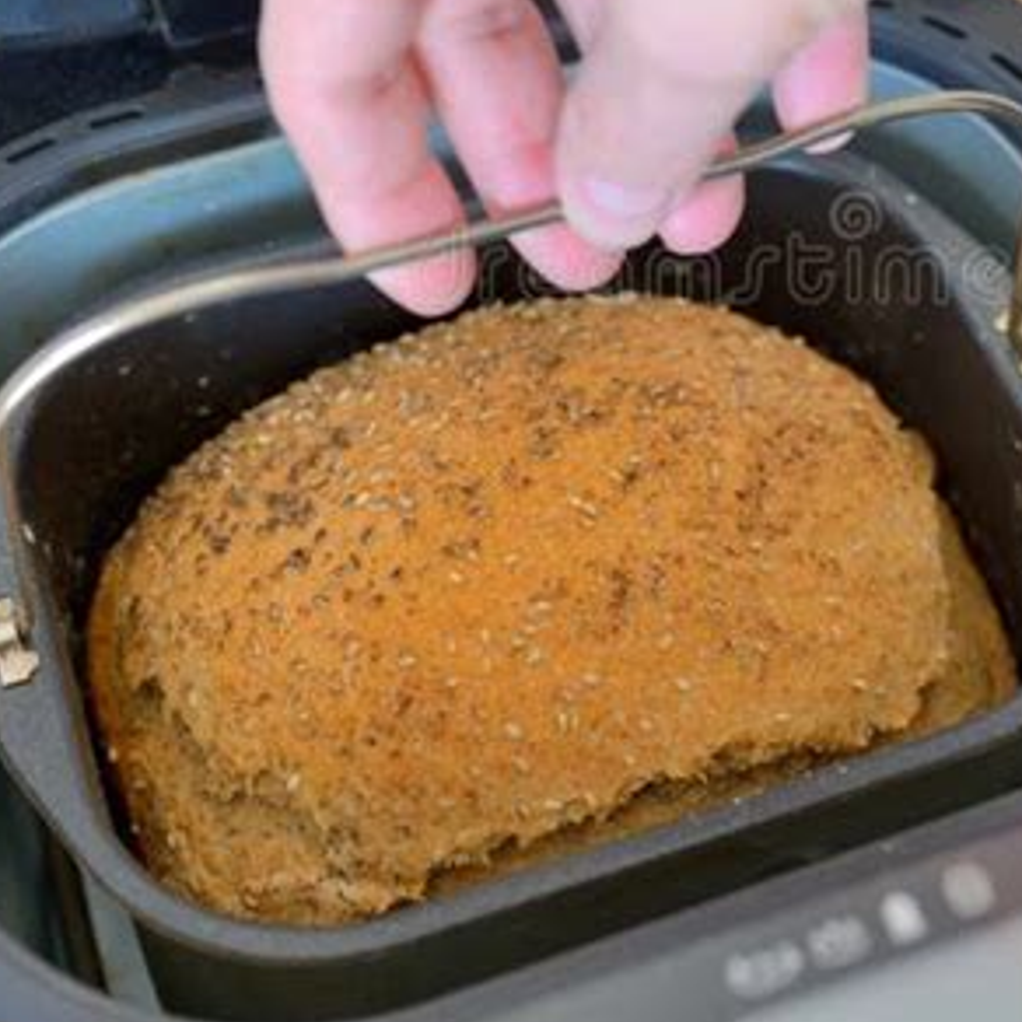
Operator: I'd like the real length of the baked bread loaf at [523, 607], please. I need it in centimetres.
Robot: 13.9
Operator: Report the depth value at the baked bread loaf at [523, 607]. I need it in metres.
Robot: 0.574
